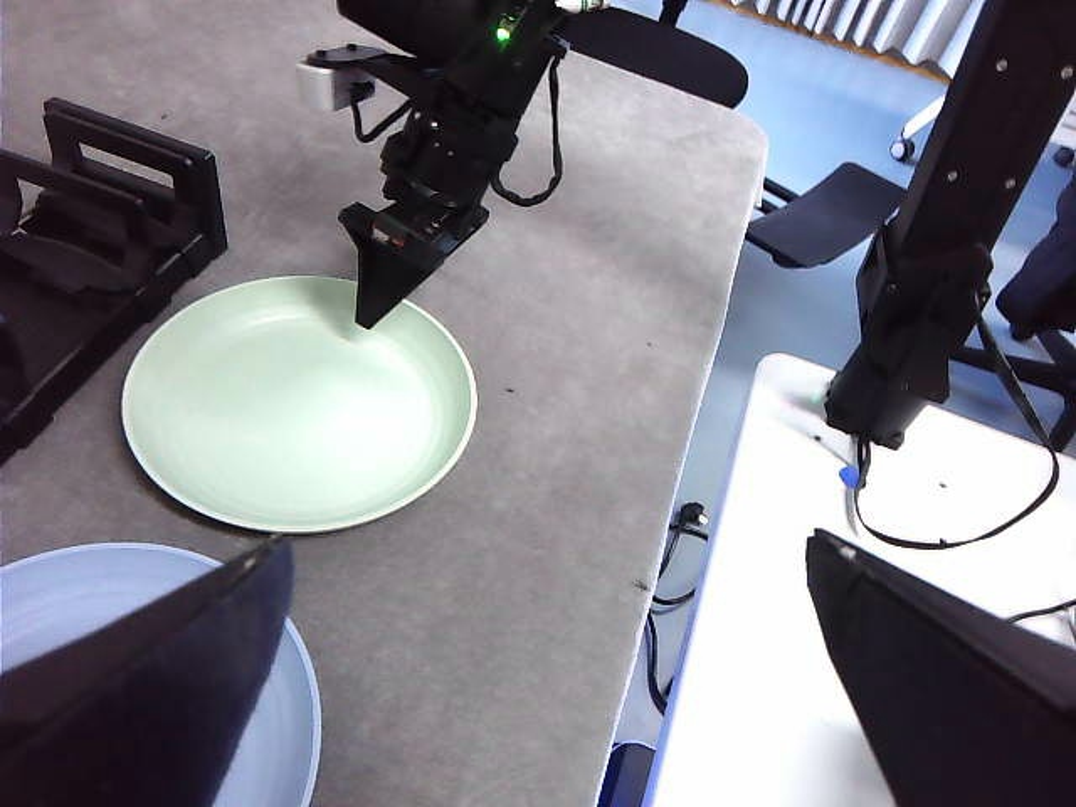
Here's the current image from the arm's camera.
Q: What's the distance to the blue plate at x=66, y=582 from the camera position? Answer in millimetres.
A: 370 millimetres
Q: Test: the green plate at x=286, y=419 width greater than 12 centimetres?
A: yes
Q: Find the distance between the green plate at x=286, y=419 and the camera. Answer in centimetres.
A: 47.3 centimetres
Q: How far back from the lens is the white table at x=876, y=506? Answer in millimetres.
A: 519 millimetres
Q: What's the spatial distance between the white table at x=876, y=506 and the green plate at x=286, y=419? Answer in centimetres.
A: 39.1 centimetres
